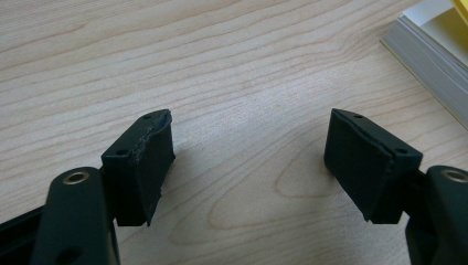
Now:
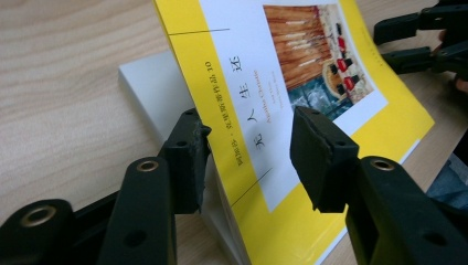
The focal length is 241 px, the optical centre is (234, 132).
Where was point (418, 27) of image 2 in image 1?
out of view
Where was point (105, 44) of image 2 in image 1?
[356, 8]
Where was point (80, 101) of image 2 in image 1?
[351, 59]
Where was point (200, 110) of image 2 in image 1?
moved
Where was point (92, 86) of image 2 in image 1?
[358, 46]
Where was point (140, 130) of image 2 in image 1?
[419, 88]
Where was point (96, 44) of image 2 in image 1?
[349, 9]
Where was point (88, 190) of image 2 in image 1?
hidden
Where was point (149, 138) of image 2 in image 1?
[431, 96]
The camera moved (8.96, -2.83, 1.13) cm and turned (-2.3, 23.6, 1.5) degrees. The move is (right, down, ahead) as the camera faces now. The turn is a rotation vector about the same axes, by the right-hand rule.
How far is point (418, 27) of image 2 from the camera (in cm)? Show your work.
In image 1: out of view, so can't triangulate
Depth ≈ 25.1 cm
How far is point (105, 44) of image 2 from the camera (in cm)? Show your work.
In image 1: (356, 8)
Lens distortion: small
With the camera's turn undone = (356, 8) rotated by (2.3, -23.6, -1.5) degrees = (246, 8)
Disparity in x = 246 - 105 = 141 px
Pixels from centre = 246 - 234 = 12 px
Depth = (focal length * move right - pixels from centre * move ahead) / disparity = (241 * 8.96 - 12 * 1.13) / 141 = (2159.36 - 13.56) / 141 = 2145.8 / 141 = 15.2 cm
